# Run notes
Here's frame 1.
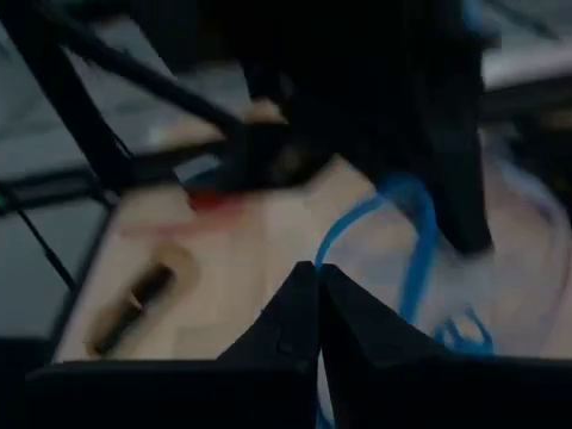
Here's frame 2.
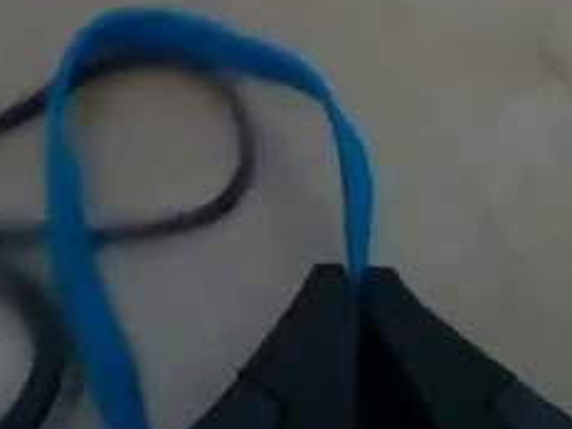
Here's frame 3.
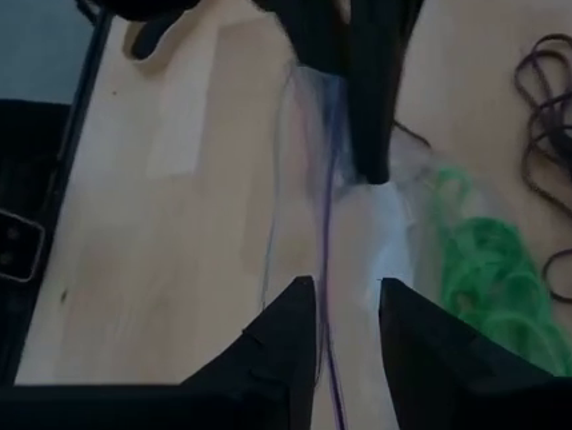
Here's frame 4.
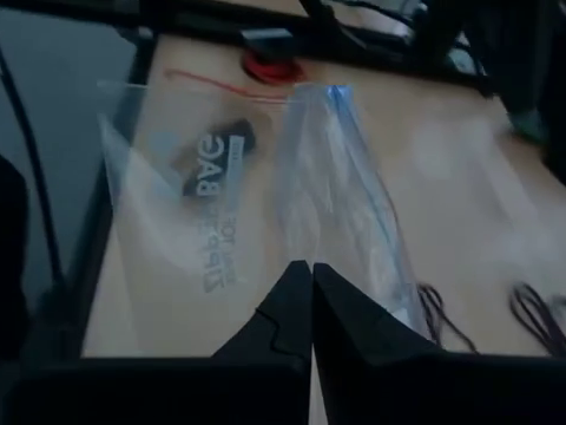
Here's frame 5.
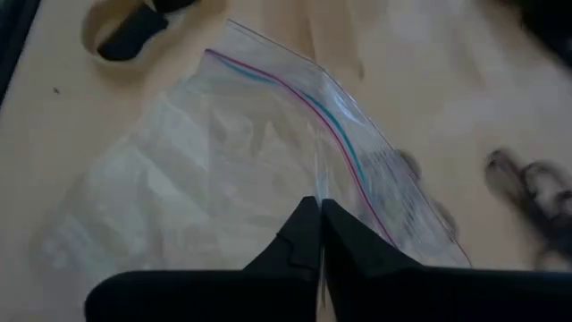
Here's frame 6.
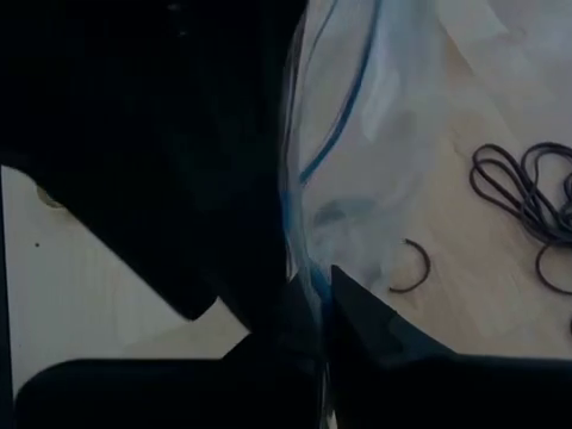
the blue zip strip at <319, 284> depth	9 cm
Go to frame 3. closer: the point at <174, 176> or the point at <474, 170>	The point at <474, 170>
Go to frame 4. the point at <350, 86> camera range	48 cm
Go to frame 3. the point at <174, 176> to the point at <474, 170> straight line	20 cm
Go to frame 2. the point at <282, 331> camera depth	9 cm
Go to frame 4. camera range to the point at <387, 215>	36 cm
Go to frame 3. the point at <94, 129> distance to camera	37 cm
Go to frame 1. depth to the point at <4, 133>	262 cm
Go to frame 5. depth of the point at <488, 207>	21 cm
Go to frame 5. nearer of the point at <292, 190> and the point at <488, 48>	The point at <292, 190>
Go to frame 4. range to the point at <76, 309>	24 cm
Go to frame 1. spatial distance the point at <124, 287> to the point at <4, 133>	293 cm
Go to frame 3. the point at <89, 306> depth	29 cm
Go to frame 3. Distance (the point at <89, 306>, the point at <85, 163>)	12 cm
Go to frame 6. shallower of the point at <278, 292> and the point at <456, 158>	The point at <278, 292>
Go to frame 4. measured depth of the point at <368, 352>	6 cm
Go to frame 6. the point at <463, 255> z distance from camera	25 cm
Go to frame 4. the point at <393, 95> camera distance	50 cm
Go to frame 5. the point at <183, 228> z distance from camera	16 cm
